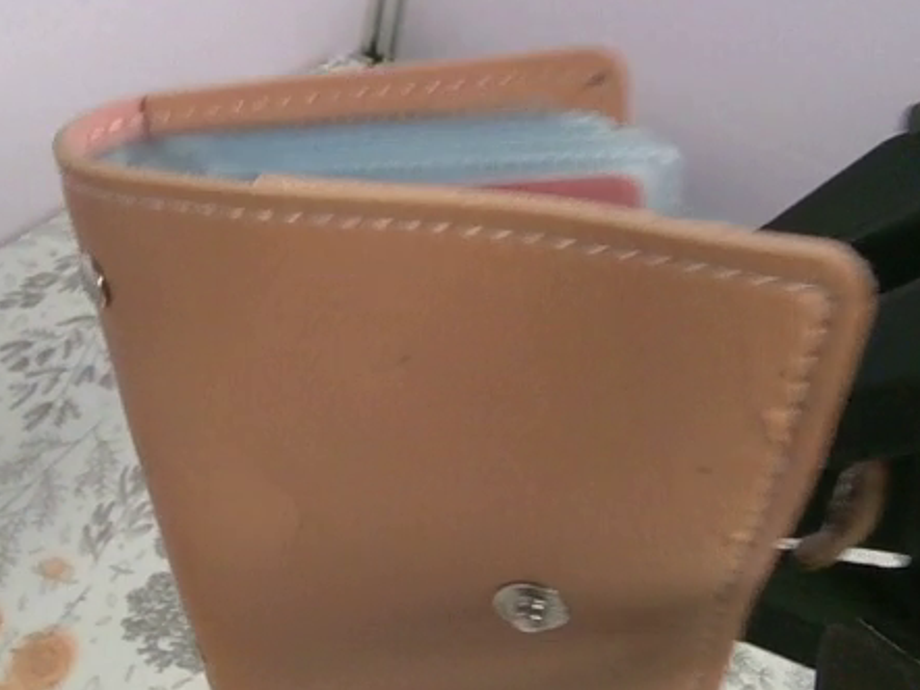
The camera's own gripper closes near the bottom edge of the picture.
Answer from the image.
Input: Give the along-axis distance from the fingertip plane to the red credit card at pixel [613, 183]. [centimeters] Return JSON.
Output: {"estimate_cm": 2.8}
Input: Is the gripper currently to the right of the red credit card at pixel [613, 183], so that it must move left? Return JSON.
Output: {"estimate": false}
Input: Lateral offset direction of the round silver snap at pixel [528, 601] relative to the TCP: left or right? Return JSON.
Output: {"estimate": "right"}
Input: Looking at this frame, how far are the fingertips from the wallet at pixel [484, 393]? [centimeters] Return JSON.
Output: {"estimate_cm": 3.0}
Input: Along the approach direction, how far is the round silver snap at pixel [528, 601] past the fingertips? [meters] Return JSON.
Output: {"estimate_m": 0.017}
